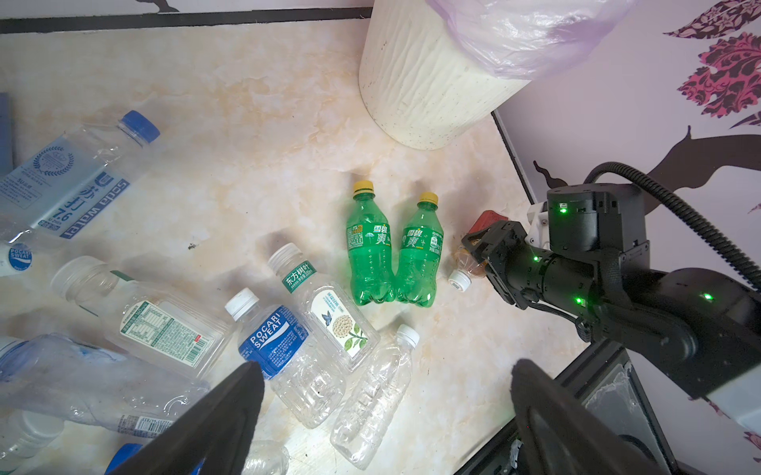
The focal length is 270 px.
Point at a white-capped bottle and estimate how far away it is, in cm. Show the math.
Location: (276, 342)
Opposite edges: (235, 295), (335, 408)
Size in the image = sqrt((335 - 235)^2 + (408 - 295)^2) = 151 px
Physical size: about 16.1 cm
Depth = focal length * physical size / size in the image = 270 * 16.1 / 151 = 28.8 cm
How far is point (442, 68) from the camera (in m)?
0.302
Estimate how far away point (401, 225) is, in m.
0.431
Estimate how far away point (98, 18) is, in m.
0.357
